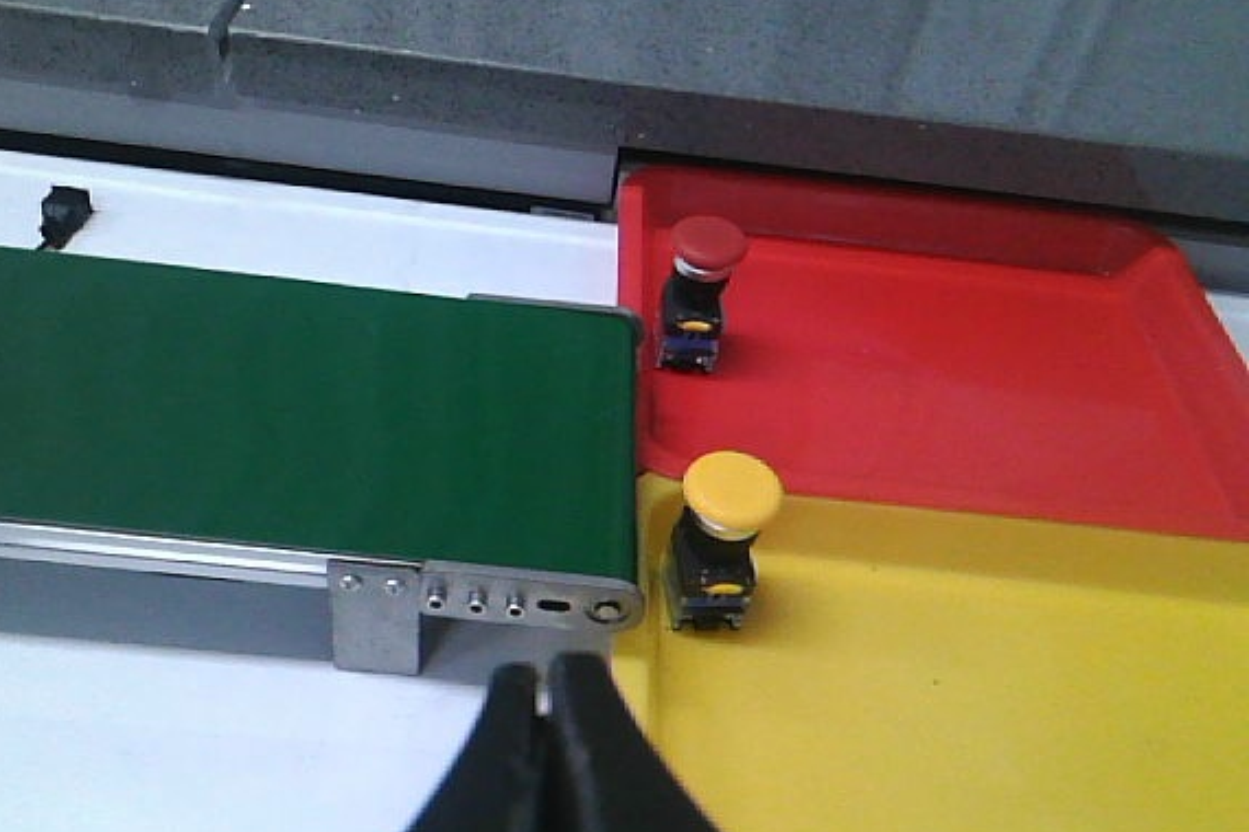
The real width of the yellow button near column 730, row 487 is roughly 3.6 centimeters.
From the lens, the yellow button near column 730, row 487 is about 40.9 centimeters away.
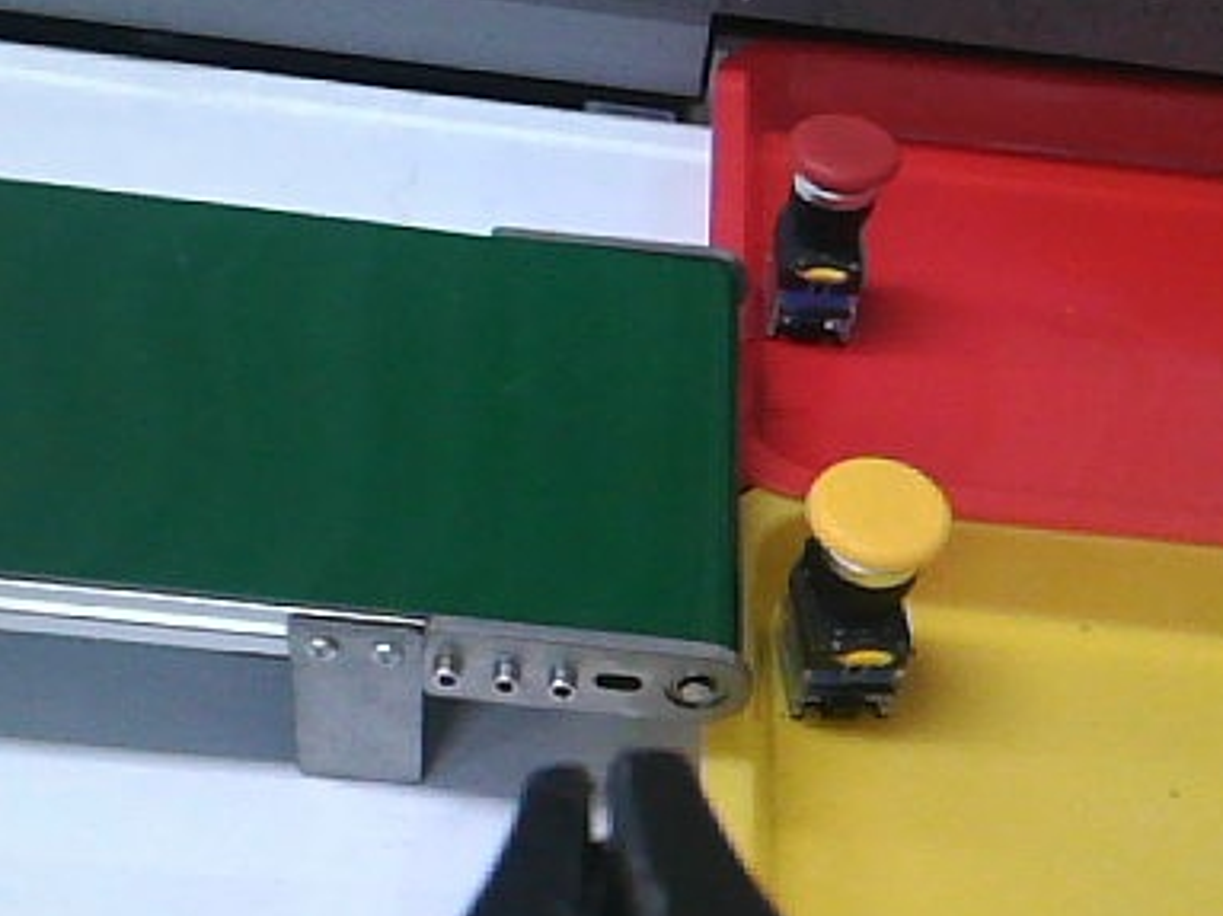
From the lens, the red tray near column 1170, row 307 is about 59.3 centimeters away.
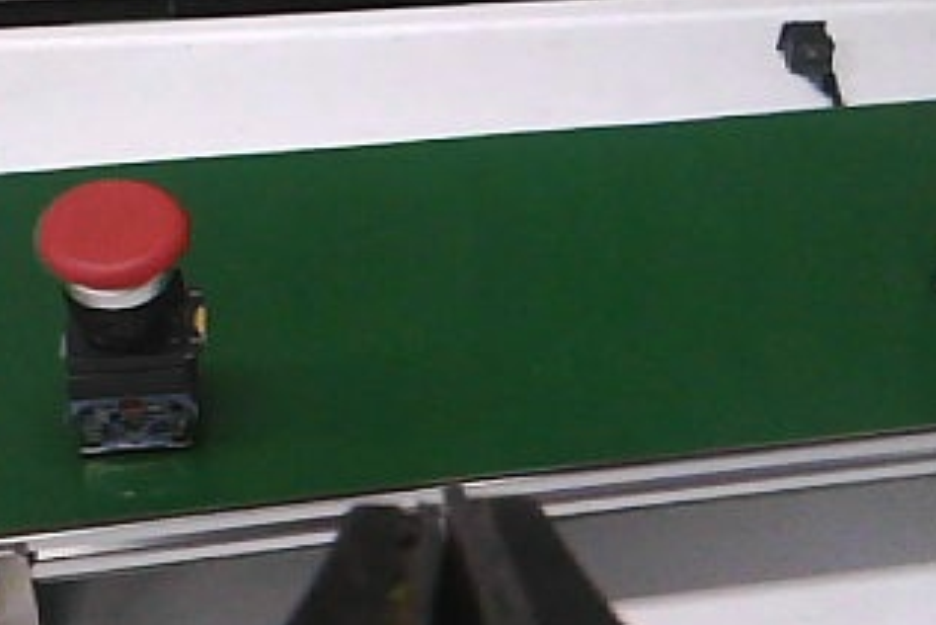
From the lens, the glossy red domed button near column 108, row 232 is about 37.2 centimeters away.
